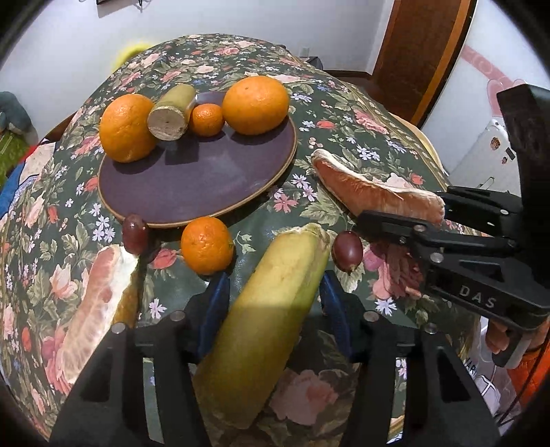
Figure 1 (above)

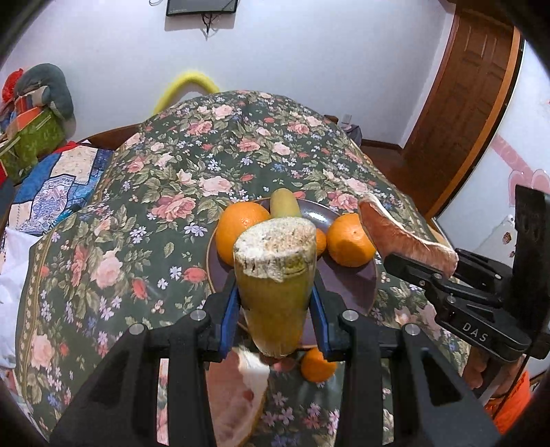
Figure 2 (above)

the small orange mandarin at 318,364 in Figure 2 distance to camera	142mm.
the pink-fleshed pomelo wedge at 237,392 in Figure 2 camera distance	124mm.
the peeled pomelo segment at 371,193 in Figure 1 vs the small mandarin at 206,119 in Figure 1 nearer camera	The peeled pomelo segment.
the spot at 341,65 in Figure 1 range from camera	1580mm.
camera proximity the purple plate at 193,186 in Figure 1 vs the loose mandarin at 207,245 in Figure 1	The loose mandarin.
